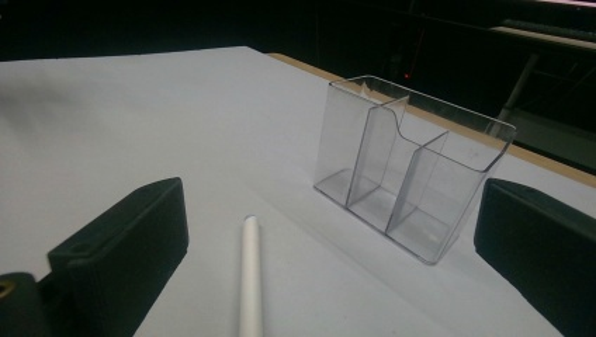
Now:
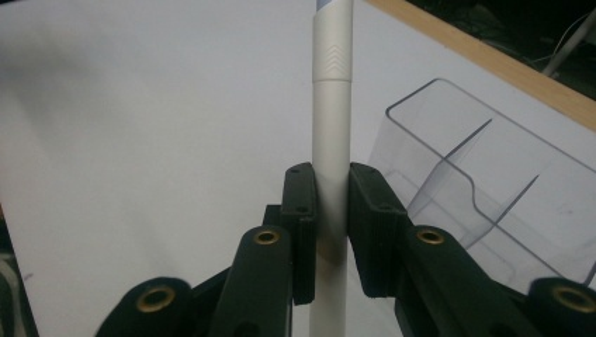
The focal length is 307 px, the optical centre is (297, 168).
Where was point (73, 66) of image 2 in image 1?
[65, 100]
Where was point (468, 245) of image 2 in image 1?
[404, 176]
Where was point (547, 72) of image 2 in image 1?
hidden
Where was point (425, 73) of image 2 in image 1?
hidden
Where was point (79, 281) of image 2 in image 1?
[41, 238]
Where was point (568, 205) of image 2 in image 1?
[475, 148]
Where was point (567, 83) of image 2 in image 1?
hidden
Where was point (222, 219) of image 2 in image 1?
[193, 197]
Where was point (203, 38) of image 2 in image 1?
[184, 89]
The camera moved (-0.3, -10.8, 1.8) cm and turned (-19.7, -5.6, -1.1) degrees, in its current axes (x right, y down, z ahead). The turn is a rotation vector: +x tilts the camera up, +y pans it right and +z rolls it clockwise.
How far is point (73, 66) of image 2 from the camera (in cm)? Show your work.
Same point in image 1: (65, 100)
Lens distortion: small
Corrected for the turn = (65, 100) rotated by (19.7, 5.6, 1.1) degrees = (82, -20)
Shift in y = -20 − 66 = -86 px
Pixels from centre = -20 − 168 = -188 px
Depth = (focal length × move down − pixels from centre × move ahead) / shift = (307 × (-10.8) − (-188) × 1.8) / (-86) = (-3315.6 − (-338.4)) / (-86) = -2977.2 / (-86) = 34.6 cm
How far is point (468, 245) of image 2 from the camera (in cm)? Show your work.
Same point in image 1: (404, 176)
Lens distortion: small
Corrected for the turn = (404, 176) rotated by (19.7, 5.6, 1.1) degrees = (447, 68)
Shift in y = 68 − 245 = -177 px
Pixels from centre = 68 − 168 = -100 px
Depth = (focal length × move down − pixels from centre × move ahead) / shift = (307 × (-10.8) − (-100) × 1.8) / (-177) = (-3315.6 − (-180)) / (-177) = -3135.6 / (-177) = 17.7 cm
